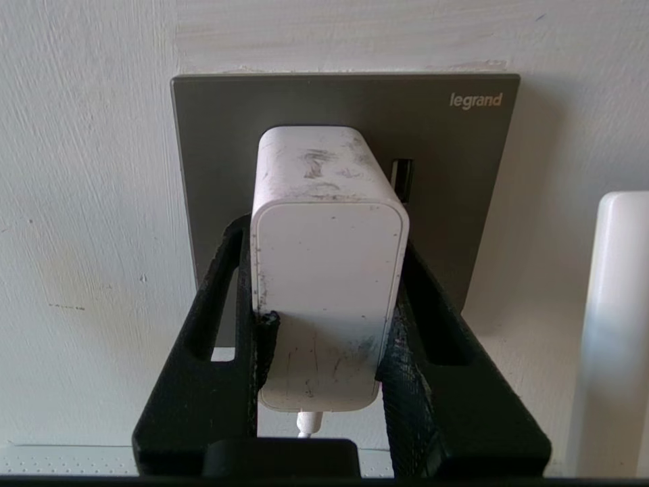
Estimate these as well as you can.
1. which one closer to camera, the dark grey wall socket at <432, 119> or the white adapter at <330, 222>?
The white adapter.
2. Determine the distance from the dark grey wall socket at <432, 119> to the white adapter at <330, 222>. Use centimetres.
5.4 cm.
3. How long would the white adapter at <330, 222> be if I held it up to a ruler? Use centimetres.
7.5 cm.
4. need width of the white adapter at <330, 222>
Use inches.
1.2 in.
